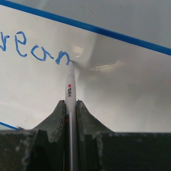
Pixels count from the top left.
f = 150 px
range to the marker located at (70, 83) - 0.146m
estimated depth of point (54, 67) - 0.188m
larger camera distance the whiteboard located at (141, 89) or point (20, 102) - point (20, 102)
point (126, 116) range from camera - 0.211m
